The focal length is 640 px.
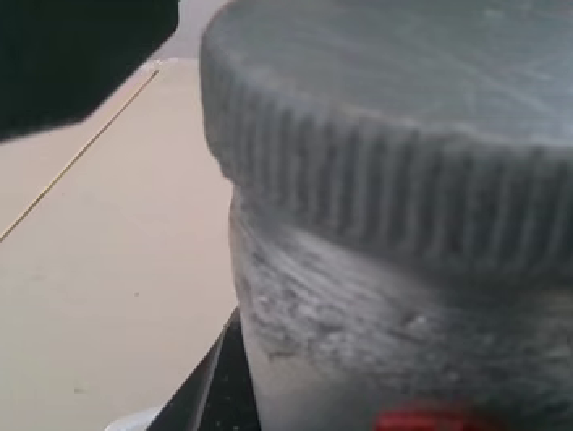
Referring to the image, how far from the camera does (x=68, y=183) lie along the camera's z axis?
0.46m

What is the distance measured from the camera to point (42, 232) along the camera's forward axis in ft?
1.32

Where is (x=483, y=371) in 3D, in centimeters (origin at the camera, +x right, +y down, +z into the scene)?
(1.6, 1.3, 5.1)

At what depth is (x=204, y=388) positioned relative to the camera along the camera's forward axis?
0.07m

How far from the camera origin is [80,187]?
45.6 cm

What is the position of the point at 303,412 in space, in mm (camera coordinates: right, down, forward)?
(2, 18, 56)

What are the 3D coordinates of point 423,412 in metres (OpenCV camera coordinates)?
(0.012, 0.017, 0.052)

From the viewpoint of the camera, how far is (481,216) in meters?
0.05

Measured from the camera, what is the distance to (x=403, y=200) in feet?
0.16

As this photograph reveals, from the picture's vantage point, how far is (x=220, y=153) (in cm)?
5.9

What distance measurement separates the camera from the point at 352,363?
0.05 meters

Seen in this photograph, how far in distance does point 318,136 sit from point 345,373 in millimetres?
20

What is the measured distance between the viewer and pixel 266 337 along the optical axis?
5.7 centimetres
